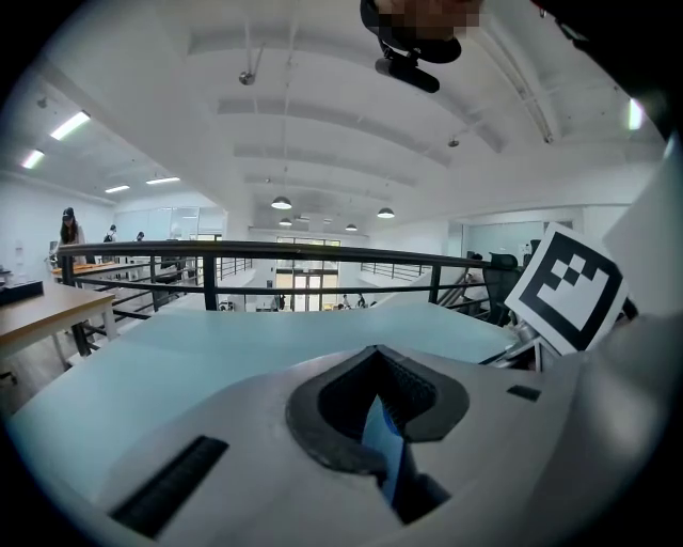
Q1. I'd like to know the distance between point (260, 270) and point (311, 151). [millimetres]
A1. 5189mm

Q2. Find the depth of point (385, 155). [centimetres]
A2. 385.0cm

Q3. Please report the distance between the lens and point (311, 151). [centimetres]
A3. 380.6cm

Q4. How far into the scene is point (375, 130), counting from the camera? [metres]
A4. 2.971m

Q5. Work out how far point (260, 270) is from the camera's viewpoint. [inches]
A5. 263.0in

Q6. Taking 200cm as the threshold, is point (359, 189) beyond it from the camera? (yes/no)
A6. yes

